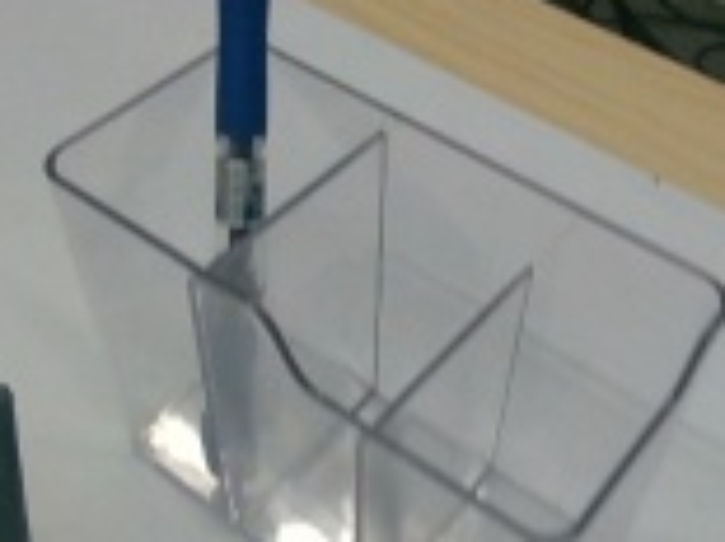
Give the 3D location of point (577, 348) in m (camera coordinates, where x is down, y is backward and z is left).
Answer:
(0.017, -0.215, -0.046)

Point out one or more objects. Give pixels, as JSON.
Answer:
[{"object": "holder", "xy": [418, 427]}]

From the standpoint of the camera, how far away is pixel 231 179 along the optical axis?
0.777 ft

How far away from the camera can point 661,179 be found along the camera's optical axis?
360 mm

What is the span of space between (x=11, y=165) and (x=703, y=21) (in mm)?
1456

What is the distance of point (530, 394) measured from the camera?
0.759 feet

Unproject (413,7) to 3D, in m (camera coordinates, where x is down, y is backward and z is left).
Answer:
(-0.119, -0.471, -0.024)

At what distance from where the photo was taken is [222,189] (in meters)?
0.238

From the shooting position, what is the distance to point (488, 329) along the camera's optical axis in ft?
0.693

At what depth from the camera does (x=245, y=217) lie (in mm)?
241

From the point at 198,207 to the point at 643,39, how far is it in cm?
144.9

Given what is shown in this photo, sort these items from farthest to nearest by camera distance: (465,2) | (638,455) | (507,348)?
(465,2), (507,348), (638,455)

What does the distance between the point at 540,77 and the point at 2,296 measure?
0.239 metres

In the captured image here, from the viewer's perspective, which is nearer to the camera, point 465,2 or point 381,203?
point 381,203

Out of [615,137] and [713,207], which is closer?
[713,207]

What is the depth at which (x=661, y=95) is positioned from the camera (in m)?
0.432

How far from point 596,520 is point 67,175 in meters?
0.124

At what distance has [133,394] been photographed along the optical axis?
255mm
